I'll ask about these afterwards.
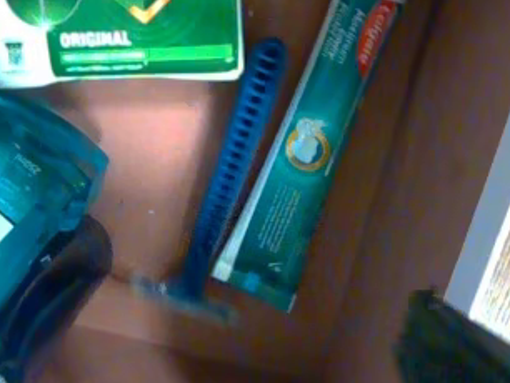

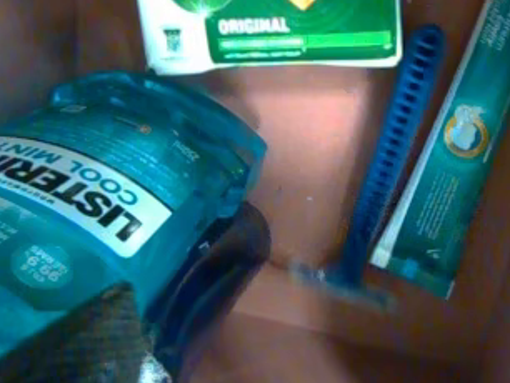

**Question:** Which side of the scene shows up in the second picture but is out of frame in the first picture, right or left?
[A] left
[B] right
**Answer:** A

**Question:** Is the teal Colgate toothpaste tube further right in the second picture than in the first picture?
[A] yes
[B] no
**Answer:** A

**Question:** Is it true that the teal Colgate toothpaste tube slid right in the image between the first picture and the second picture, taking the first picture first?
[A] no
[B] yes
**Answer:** B

